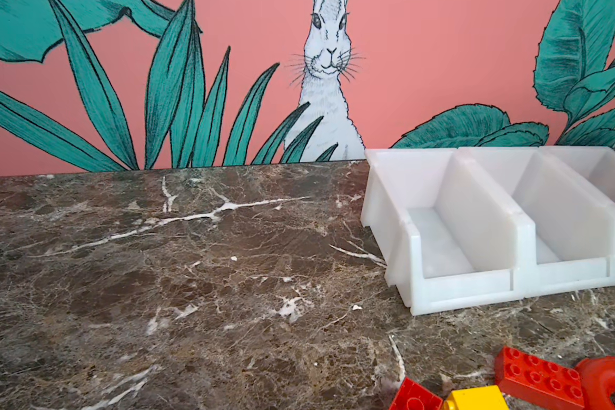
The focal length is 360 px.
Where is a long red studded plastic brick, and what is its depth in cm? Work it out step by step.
Pixel: (544, 383)
Edge pixels: (532, 403), (548, 361)
Size in the image = sqrt((548 - 532)^2 + (403 - 361)^2) = 45 px
True size ≈ 3.7 cm
Depth = focal length * true size / size in the image = 360 * 3.7 / 45 = 29.6 cm
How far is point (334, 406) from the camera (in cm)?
27.6
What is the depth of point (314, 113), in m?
0.512
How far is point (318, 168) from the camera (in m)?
0.512
